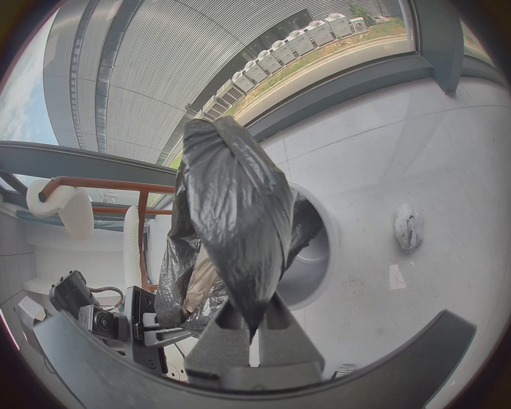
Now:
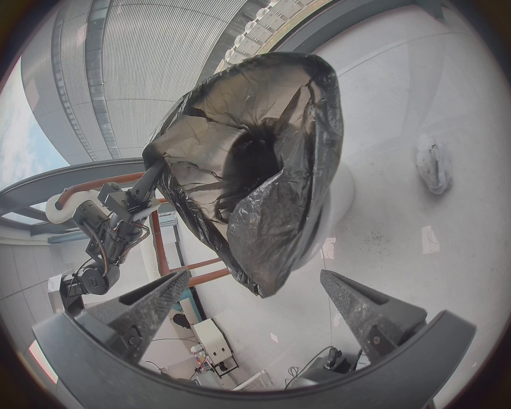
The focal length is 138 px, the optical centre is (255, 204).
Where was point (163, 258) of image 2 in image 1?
[143, 278]
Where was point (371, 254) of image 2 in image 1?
[347, 293]
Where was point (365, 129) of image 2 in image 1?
[356, 191]
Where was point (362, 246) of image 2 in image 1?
[340, 287]
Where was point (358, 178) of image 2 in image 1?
[344, 230]
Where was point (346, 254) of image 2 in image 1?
[325, 292]
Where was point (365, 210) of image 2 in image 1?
[346, 257]
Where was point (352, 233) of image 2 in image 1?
[332, 275]
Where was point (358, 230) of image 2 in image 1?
[338, 273]
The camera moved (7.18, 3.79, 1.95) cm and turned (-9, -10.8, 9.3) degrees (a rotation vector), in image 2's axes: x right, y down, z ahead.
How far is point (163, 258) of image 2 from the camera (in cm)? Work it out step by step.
Match in image 1: (143, 278)
Lens distortion: too large to triangulate
Estimated depth: about 40.5 cm
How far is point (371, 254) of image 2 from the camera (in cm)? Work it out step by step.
Match in image 1: (347, 293)
Lens distortion: too large to triangulate
Estimated depth: about 25.9 cm
